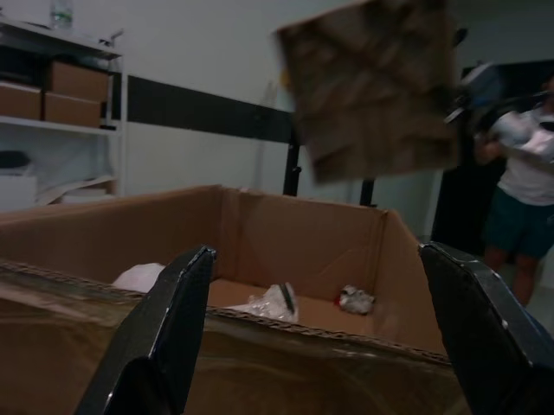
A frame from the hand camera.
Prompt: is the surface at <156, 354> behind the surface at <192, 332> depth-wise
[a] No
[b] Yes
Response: [a]

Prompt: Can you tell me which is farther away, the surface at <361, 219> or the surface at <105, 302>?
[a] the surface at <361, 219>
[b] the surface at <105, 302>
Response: [a]

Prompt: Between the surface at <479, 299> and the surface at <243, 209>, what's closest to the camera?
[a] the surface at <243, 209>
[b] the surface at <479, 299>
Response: [b]

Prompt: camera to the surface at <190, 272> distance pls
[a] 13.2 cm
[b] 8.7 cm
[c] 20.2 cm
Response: [b]

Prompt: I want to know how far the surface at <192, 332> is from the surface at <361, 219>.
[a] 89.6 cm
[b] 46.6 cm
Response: [b]

